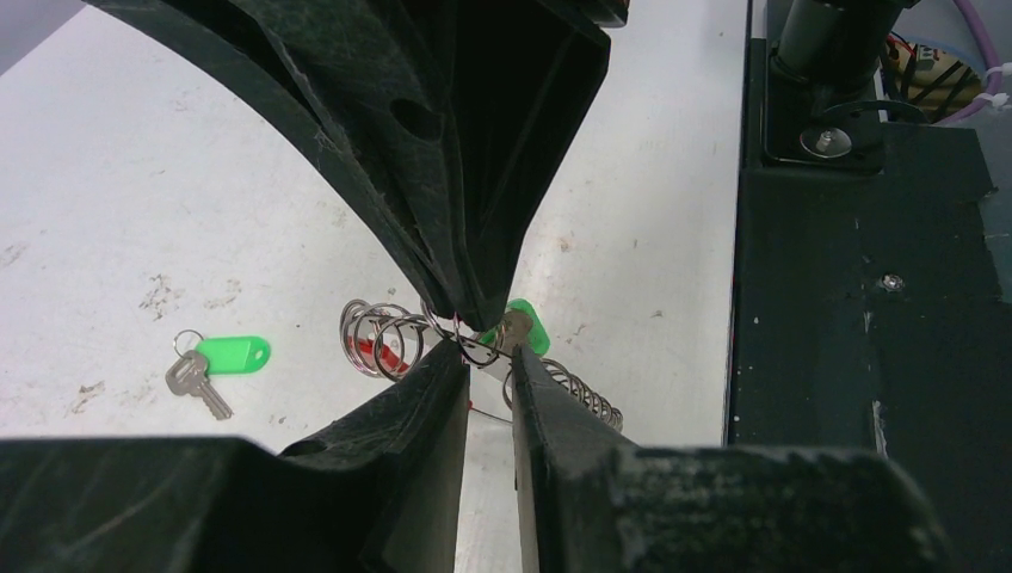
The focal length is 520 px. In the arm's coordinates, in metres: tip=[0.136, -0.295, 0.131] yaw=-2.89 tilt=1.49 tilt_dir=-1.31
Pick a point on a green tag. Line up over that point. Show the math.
Green tag: pixel (236, 355)
Spot straight below the gripper: (485, 351)
Error right in the picture ≈ -0.165 m
Error up in the picture ≈ 0.067 m
Picture right, in the arm's axes = (cos(yaw), sin(yaw)) = (cos(-2.89), sin(-2.89)) = (-0.969, -0.249)
Picture up, in the arm's axes = (-sin(yaw), cos(yaw)) = (0.249, -0.969)
Move = error right × picture right + error up × picture up = -0.165 × (-0.969, -0.249) + 0.067 × (0.249, -0.969) = (0.177, -0.024) m
New position = tip + move = (0.136, -0.295) + (0.177, -0.024) = (0.313, -0.319) m
Length of the move = √(0.177² + (-0.024)²) = 0.179 m
Lined up before the move (within 0.02 m)? 0.179 ≥ 0.02, so no
